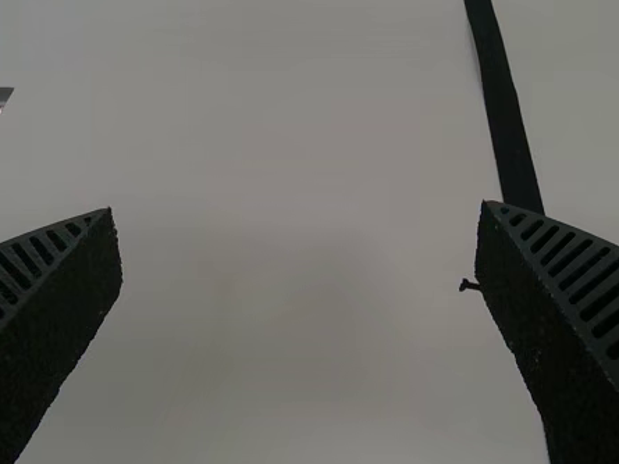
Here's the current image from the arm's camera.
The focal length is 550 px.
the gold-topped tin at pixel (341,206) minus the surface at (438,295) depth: gold-topped tin not visible
the surface at (530,134) depth value: 0.372 m
estimated depth of the surface at (187,331): 0.296 m
est. distance the surface at (232,404) to the black strip at pixel (498,88): 0.293 m
